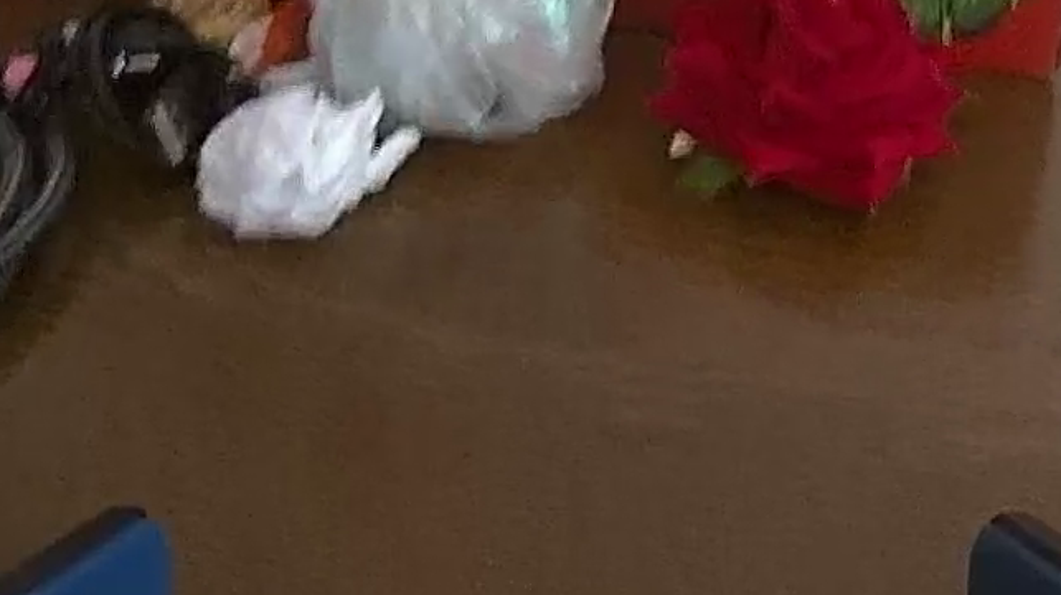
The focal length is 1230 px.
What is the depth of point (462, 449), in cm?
19.9
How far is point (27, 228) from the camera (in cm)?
22.9
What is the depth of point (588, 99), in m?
0.280
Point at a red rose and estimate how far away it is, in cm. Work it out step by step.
Pixel: (796, 71)
Endpoints: (676, 40), (944, 121)
Span in the image = √((944 - 676)² + (121 - 40)²) = 280 px
True span ≈ 5.8 cm
Distance = focal length × true span / span in the image = 1230 × 5.8 / 280 = 25.5 cm
